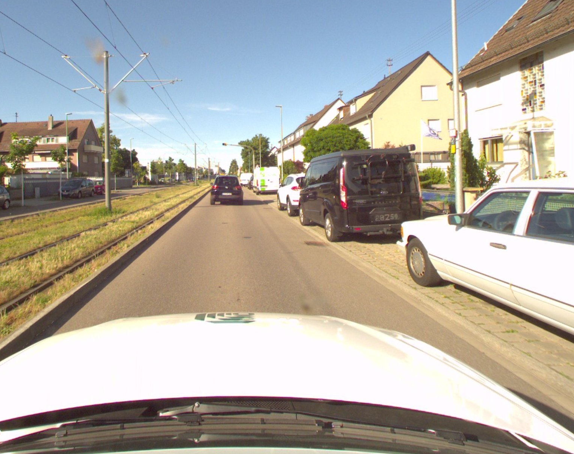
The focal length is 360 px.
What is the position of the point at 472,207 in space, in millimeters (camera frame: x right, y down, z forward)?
(1988, -243, 4507)

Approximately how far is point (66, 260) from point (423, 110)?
2996 cm

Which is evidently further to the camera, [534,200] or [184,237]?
[184,237]

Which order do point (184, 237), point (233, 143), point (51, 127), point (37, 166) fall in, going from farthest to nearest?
point (51, 127) → point (37, 166) → point (233, 143) → point (184, 237)

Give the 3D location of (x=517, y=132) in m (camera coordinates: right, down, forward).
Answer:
(9.30, -3.96, 16.76)

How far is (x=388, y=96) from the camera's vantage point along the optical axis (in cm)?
2998

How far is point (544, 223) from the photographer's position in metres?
3.65

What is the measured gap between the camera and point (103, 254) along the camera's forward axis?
7.14m

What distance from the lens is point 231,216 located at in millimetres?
14173

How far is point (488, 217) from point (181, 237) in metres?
6.75

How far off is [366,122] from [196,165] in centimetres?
3508

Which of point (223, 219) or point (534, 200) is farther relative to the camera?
point (223, 219)

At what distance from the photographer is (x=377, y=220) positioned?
776 cm

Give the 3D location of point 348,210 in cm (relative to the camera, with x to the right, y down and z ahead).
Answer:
(122, -39, 814)

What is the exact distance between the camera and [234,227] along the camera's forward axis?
437 inches

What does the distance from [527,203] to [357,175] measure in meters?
4.80

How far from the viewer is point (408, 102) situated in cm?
3035

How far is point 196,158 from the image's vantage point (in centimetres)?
5885

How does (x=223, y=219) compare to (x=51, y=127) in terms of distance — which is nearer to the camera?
(x=223, y=219)

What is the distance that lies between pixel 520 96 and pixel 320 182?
1174 cm

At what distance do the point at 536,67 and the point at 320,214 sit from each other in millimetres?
12021

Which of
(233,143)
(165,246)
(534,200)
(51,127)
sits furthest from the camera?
(51,127)

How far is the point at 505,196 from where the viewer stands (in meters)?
4.05
